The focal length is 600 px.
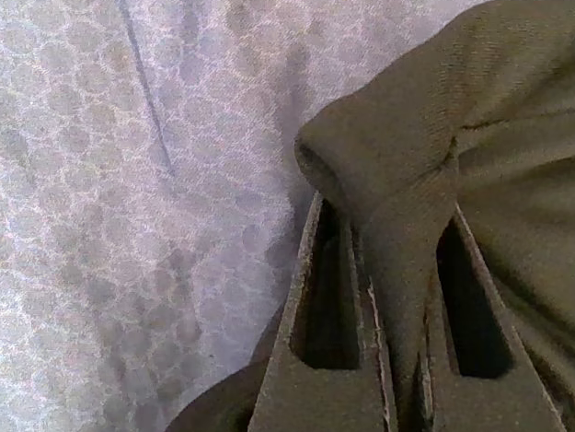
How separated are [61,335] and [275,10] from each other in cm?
9.0

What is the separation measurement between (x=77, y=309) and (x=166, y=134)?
0.046 metres

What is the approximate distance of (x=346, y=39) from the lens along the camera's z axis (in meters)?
0.142

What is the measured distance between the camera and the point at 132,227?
14.2 centimetres

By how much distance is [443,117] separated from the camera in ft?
0.431

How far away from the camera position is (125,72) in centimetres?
13.6

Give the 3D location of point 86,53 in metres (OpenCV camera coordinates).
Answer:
(-0.044, -0.036, 0.134)

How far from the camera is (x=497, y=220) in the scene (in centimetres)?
14.5

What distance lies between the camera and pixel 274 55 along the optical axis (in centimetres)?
13.9

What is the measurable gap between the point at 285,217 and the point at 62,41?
6.4 centimetres

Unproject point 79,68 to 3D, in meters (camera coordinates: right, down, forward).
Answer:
(-0.046, -0.033, 0.135)

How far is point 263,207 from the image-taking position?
146 mm

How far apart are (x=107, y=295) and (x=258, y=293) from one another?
3.6cm

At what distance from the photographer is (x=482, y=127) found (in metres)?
0.140

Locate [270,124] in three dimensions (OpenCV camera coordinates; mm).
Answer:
(-4, -22, 142)

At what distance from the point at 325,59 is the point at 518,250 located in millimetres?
66

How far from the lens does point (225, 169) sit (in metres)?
0.143

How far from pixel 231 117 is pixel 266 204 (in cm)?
2.3
